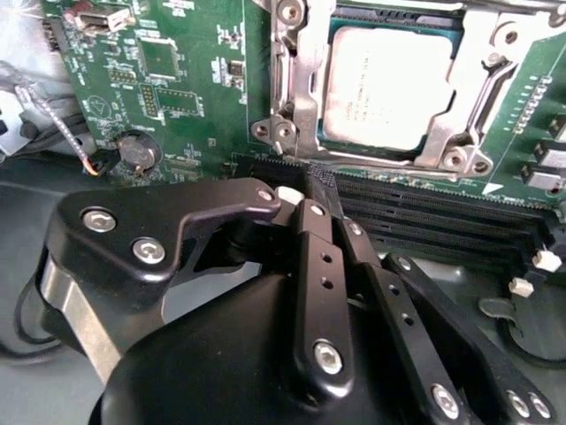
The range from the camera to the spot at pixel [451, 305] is 11 cm.
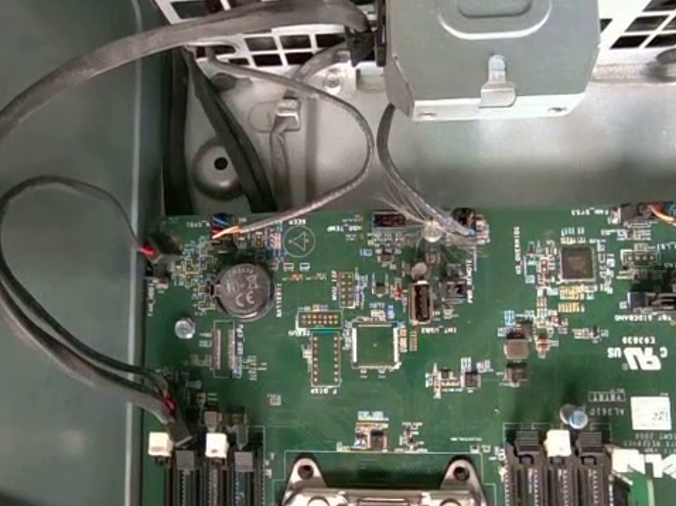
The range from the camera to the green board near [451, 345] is 21 cm.
